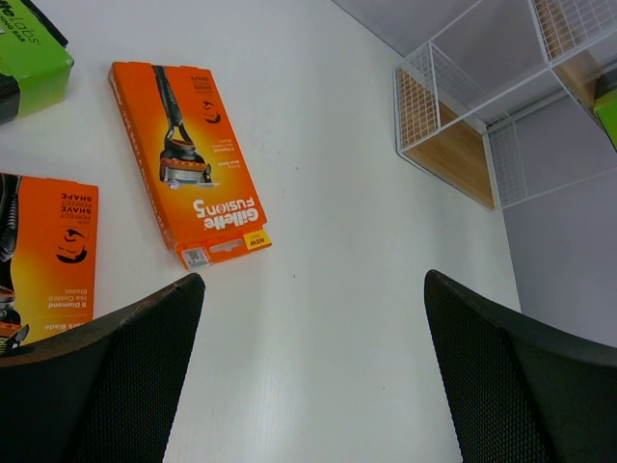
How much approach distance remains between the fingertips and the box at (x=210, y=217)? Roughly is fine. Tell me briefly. About 15 cm along the axis.
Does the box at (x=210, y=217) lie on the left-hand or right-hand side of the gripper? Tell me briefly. Left, no doubt.
